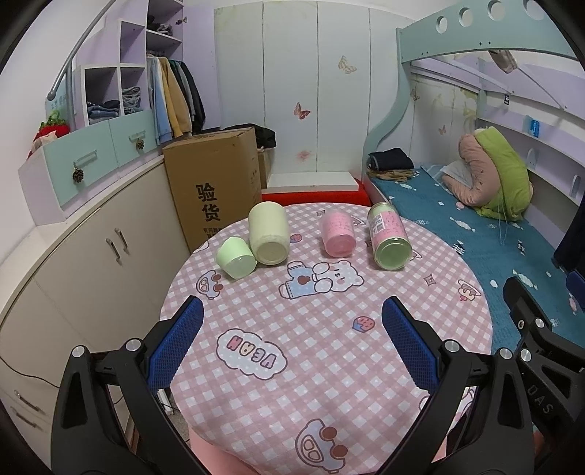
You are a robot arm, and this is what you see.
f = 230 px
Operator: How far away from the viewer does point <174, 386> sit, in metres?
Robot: About 0.204 metres.
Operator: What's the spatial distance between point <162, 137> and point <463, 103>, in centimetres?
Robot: My estimate is 235.6 centimetres.
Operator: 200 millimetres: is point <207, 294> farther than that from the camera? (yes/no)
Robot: Yes.
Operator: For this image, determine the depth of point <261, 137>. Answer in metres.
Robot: Estimated at 1.362 metres.
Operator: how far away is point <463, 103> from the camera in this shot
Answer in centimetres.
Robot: I'd say 129.0 centimetres.
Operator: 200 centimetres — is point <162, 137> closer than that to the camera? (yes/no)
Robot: Yes.
